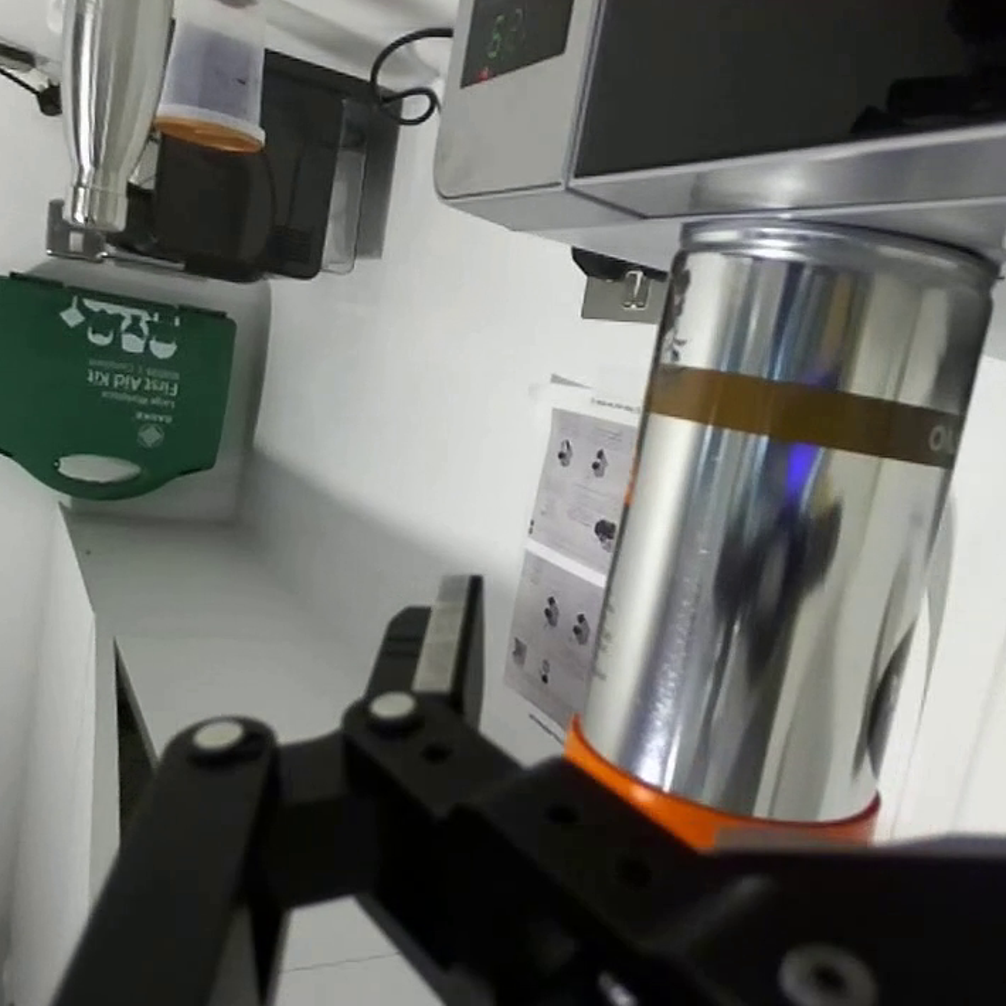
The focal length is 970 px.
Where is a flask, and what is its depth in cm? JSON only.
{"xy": [112, 91], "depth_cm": 70.4}
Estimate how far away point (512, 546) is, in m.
0.873
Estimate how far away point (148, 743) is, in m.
0.837
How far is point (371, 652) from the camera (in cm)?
115.1
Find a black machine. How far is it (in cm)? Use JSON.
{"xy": [227, 170], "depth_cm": 110.2}
